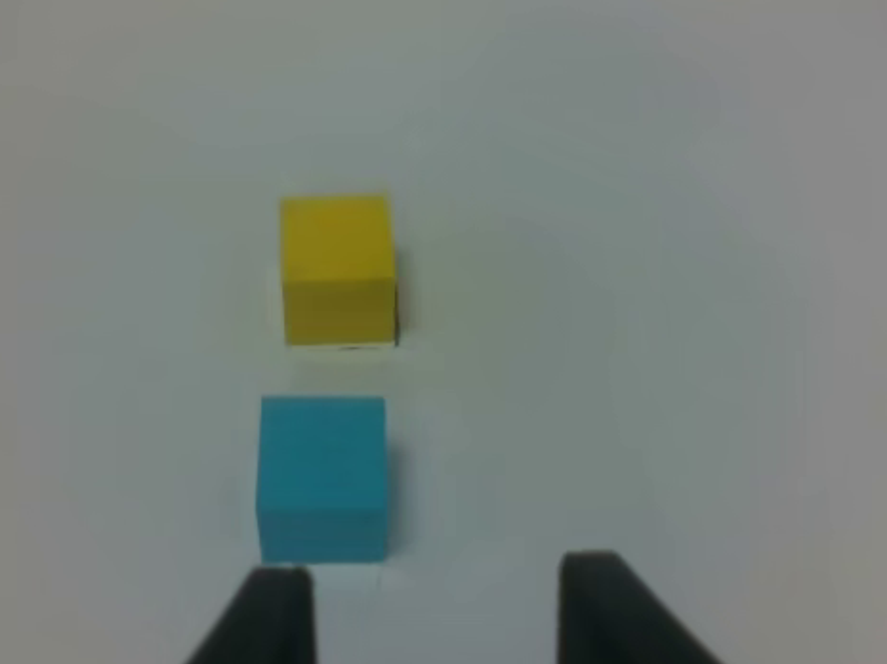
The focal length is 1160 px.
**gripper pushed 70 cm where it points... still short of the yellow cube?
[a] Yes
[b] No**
[b] No

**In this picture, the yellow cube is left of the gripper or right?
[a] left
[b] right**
[a] left

